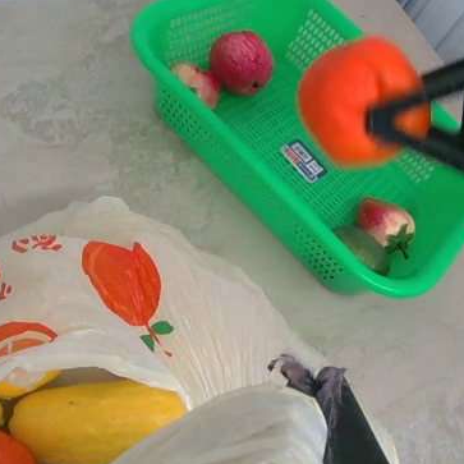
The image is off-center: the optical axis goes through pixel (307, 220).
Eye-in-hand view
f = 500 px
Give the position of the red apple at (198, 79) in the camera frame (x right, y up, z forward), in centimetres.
(-11.1, 14.3, 50.5)

